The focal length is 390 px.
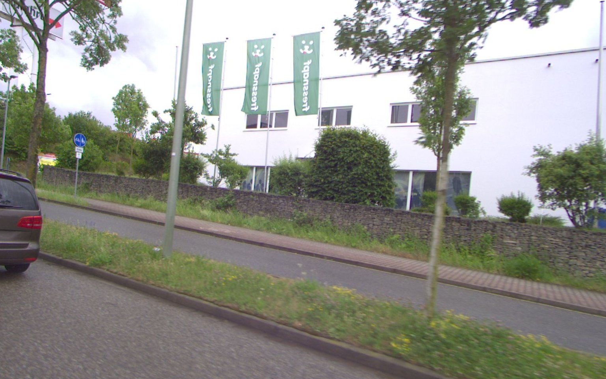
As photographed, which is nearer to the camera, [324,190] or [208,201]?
[324,190]

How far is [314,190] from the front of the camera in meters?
16.4

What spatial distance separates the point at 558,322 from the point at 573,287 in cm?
451

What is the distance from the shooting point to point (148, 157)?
2237 cm

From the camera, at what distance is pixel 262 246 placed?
11.5 m

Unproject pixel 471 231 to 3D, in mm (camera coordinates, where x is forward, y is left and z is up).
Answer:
(12734, -5425, -1303)

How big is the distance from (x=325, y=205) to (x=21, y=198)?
11.1 meters

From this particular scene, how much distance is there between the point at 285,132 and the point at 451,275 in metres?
19.8

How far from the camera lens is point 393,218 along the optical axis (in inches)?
553

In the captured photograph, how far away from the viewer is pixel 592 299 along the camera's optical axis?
8.88 meters

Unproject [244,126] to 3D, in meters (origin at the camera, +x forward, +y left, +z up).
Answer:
(29.95, 4.49, 4.62)

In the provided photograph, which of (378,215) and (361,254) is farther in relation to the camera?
(378,215)

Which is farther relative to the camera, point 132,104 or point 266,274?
point 132,104

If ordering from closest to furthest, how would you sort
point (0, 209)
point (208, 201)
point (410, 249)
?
point (0, 209) → point (410, 249) → point (208, 201)

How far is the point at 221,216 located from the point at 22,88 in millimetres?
42817

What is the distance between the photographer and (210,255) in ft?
29.2

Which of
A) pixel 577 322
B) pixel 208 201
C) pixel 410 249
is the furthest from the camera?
pixel 208 201

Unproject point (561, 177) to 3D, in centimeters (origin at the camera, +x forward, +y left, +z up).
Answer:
(1190, -764, 34)

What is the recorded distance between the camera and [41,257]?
5.21m

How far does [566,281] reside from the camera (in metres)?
10.6

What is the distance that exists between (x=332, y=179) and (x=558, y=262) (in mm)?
8185

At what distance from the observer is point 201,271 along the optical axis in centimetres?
678

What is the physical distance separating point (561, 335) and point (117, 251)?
7697mm
